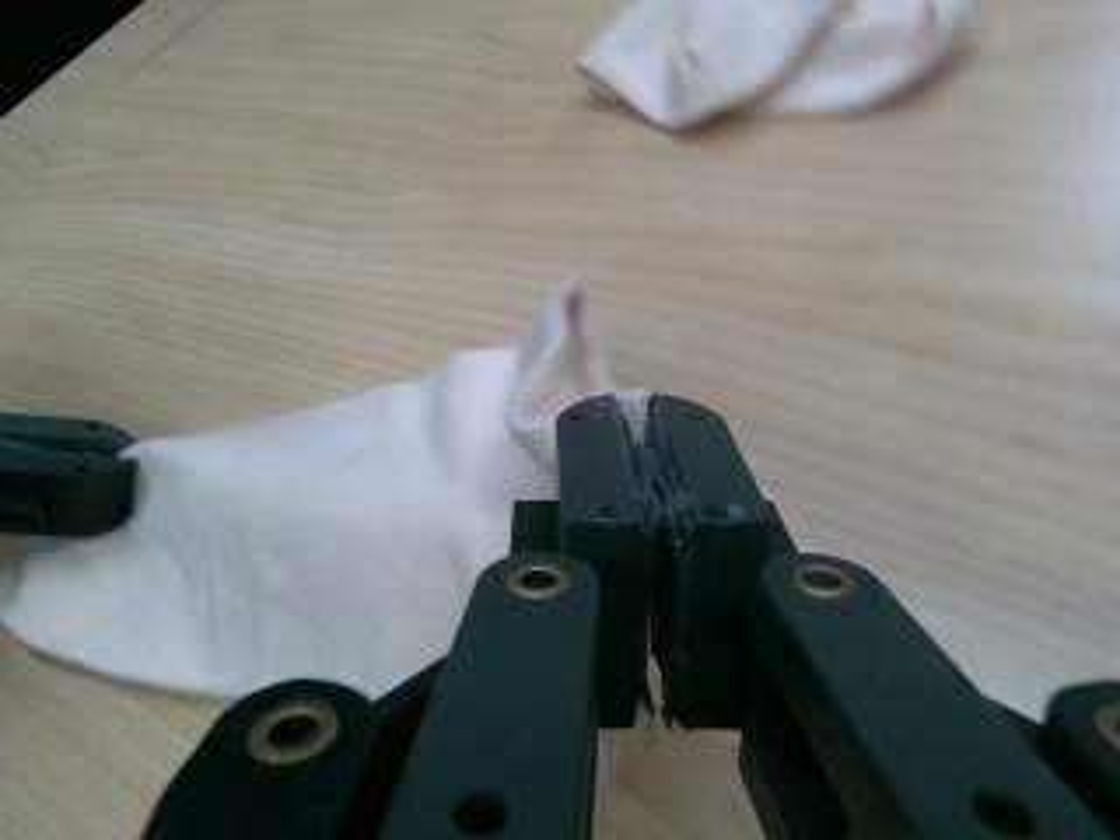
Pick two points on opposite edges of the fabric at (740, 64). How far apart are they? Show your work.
Actual span ~ 10.8 cm
Edge pixels: (582, 64), (943, 64)
Apparent span = 943 - 582 = 361 px
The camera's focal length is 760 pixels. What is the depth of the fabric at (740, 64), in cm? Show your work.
Depth = focal length * actual span / apparent span = 760 * 10.8 / 361 = 22.7 cm
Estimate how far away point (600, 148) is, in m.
0.24
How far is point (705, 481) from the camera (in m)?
0.09
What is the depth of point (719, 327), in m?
0.18
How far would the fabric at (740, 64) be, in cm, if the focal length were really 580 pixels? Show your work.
Depth = focal length * actual span / apparent span = 580 * 10.8 / 361 = 17.4 cm
